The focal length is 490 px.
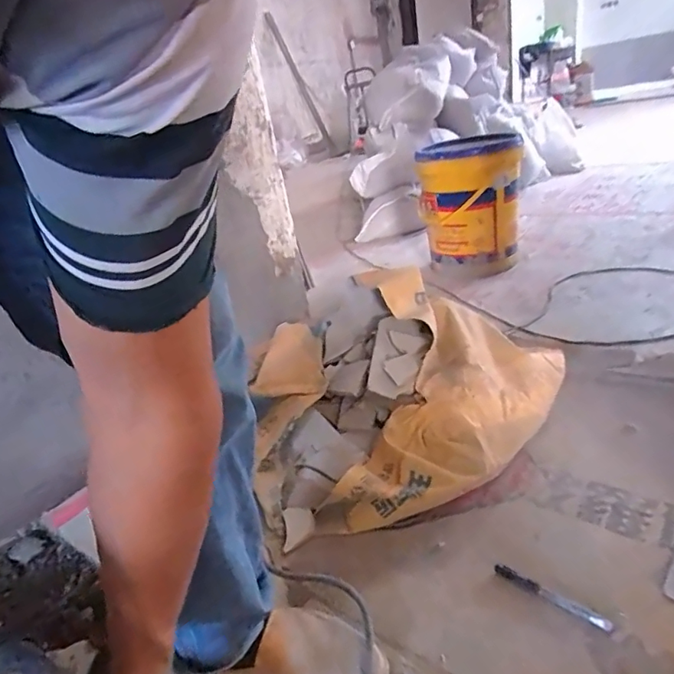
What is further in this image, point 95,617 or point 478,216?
point 478,216

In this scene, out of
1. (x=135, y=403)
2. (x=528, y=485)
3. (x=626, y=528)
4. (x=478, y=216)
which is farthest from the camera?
(x=478, y=216)

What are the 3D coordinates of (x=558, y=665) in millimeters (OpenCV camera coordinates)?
(221, 328, 492)

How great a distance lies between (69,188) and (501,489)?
68.8 cm

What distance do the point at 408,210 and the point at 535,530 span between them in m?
1.656

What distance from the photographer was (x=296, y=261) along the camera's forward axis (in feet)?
4.217

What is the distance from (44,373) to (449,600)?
692 mm

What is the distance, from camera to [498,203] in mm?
1516

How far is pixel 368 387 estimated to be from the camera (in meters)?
0.788

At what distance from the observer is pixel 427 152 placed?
1.492 metres

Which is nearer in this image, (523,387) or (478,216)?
(523,387)

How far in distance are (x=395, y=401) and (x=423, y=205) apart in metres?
1.007

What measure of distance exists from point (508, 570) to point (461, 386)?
257 mm

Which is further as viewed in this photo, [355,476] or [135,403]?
[355,476]

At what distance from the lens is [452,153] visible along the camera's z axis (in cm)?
146.4

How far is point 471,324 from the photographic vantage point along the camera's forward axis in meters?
0.897

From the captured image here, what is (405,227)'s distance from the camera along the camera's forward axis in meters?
2.089

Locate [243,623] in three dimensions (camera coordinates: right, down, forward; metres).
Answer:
(-0.090, 0.277, 0.477)

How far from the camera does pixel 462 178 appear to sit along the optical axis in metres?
1.442

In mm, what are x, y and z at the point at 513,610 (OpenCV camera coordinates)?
(197, 305, 550)

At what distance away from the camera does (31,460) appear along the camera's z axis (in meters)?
0.808

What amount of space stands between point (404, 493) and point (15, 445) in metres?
0.618

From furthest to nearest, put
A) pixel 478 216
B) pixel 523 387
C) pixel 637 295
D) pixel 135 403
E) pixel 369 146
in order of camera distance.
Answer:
pixel 369 146 > pixel 478 216 > pixel 637 295 > pixel 523 387 > pixel 135 403
